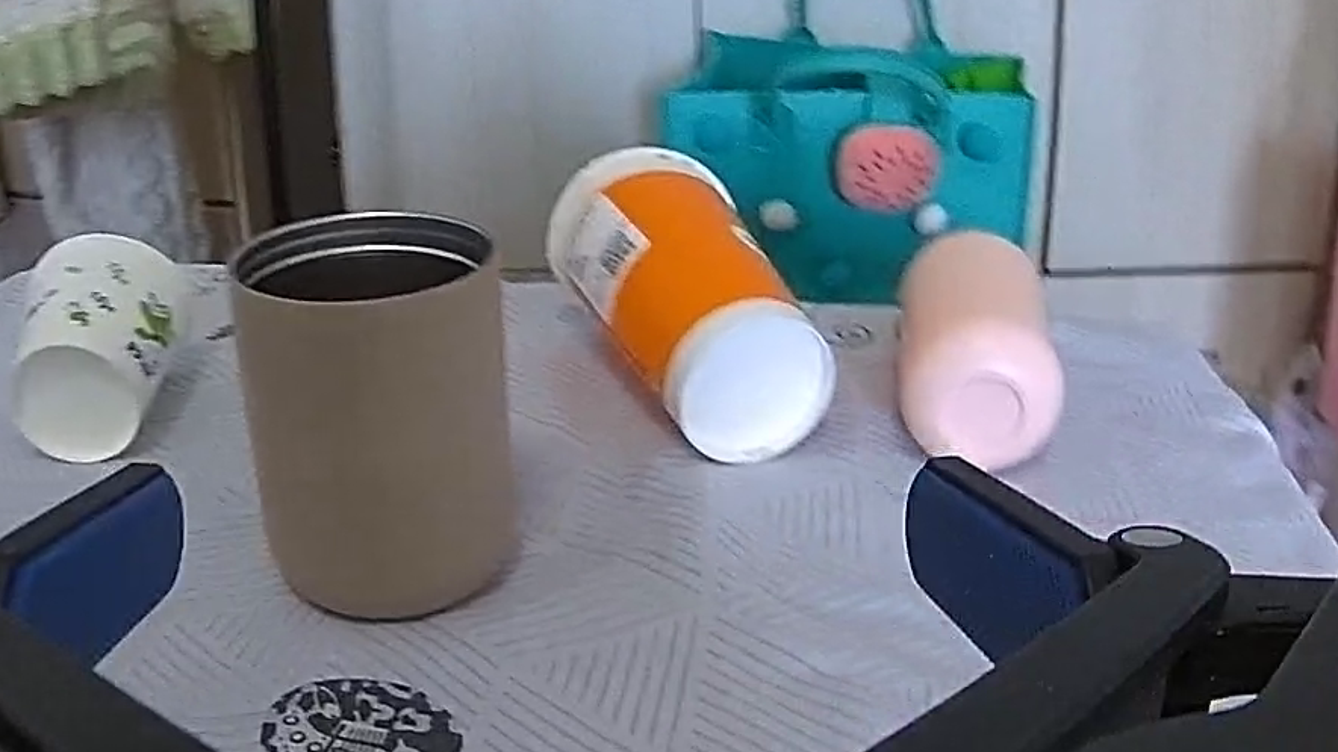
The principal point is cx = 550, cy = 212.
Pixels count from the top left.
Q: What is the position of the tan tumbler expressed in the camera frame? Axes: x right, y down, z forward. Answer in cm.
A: (-4.1, 2.5, 27.3)
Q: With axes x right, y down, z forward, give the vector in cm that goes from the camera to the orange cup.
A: (4.2, 0.8, 43.1)
